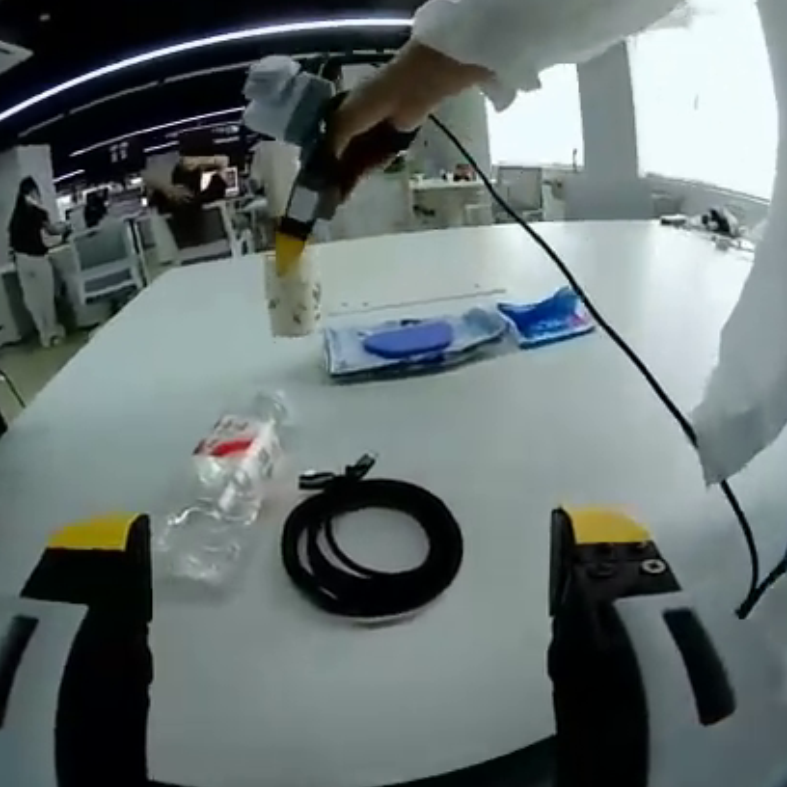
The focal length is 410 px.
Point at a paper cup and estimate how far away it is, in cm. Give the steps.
Position in the image: (292, 294)
Edge pixels: (265, 293), (319, 293)
Apparent span = 319 - 265 = 54 px
True span ≈ 5.5 cm
Depth = focal length × true span / apparent span = 410 × 5.5 / 54 = 41.8 cm
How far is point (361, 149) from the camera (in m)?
0.328
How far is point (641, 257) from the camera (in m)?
0.769
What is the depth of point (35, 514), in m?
0.251
